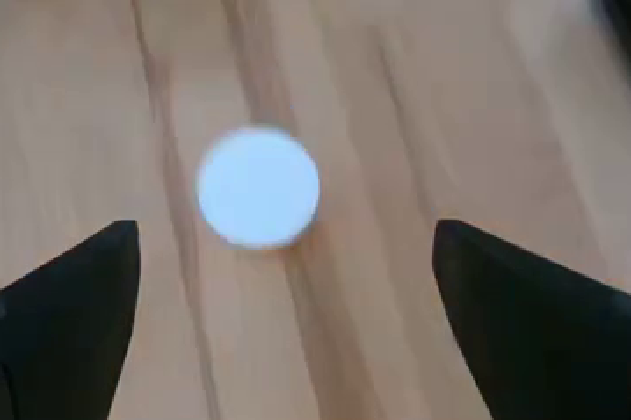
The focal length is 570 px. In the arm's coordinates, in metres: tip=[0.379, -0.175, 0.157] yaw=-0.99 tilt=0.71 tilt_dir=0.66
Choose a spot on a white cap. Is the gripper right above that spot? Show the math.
White cap: pixel (259, 178)
Spot straight below the gripper: (287, 314)
Offset right in the image ~ -0.010 m
Offset up in the image ~ 0.043 m
Image right, in the arm's axes = (cos(yaw), sin(yaw)) = (cos(-0.99), sin(-0.99)) = (0.549, -0.836)
Image up, in the arm's axes = (-sin(yaw), cos(yaw)) = (0.836, 0.549)
Move = offset right * image right + offset up * image up = -0.010 * (0.549, -0.836) + 0.043 * (0.836, 0.549) = (0.030, 0.032) m
New position = tip + move = (0.379, -0.175) + (0.030, 0.032) = (0.409, -0.143) m
Distance to move = sqrt(0.030**2 + 0.032**2) = 0.044 m
Lined up (within 0.02 m)? 0.044 >= 0.02, so no
